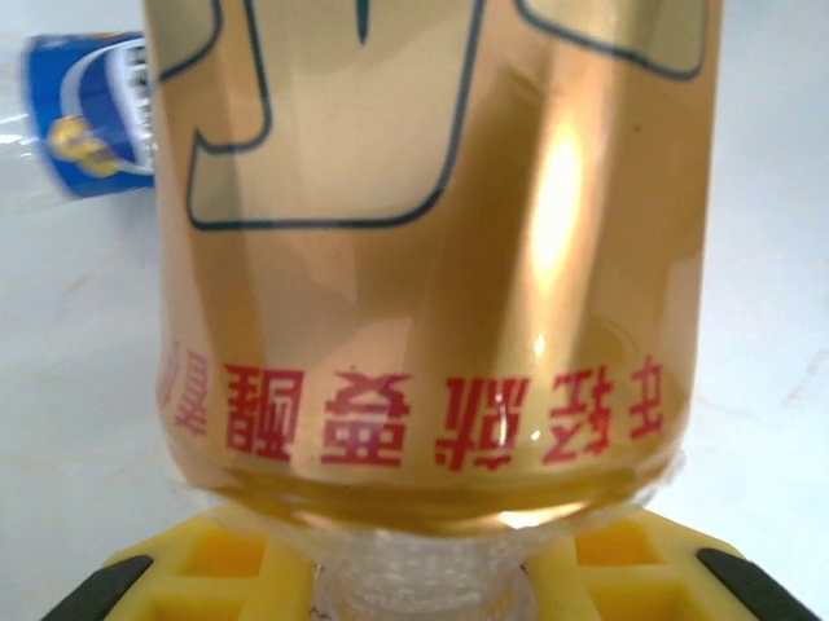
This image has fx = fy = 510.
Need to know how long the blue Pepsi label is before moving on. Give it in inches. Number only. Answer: 2.2
